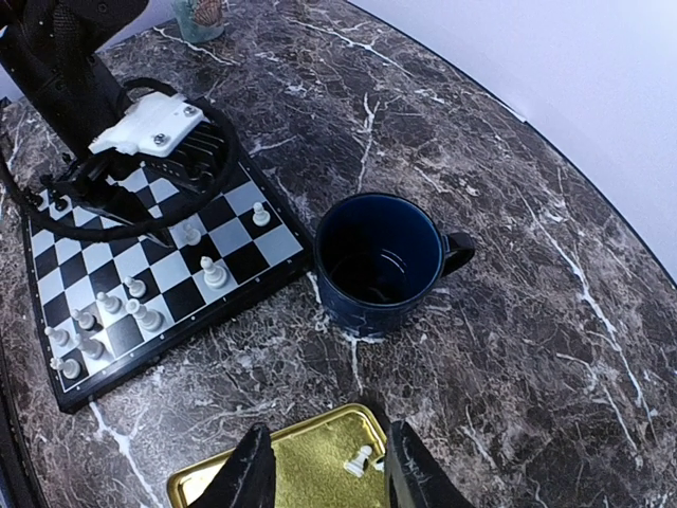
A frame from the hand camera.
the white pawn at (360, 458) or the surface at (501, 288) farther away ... the surface at (501, 288)
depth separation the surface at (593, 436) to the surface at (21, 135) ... 18.4 centimetres
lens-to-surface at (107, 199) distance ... 20.9 centimetres
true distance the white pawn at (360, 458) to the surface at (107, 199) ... 25.5 centimetres
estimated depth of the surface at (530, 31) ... 37.1 centimetres
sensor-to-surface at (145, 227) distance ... 18.5 centimetres
